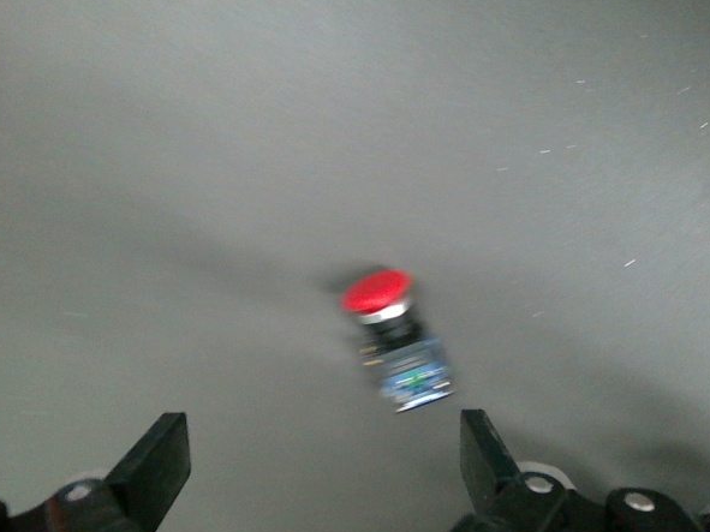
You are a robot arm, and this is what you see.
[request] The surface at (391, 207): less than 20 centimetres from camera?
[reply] no
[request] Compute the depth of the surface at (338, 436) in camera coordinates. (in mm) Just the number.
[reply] 314
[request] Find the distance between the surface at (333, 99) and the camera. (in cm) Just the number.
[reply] 26.1
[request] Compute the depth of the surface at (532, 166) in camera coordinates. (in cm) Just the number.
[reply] 26.2
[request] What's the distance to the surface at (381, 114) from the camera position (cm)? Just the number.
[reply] 26.1
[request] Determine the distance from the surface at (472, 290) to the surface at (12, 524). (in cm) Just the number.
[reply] 23.7
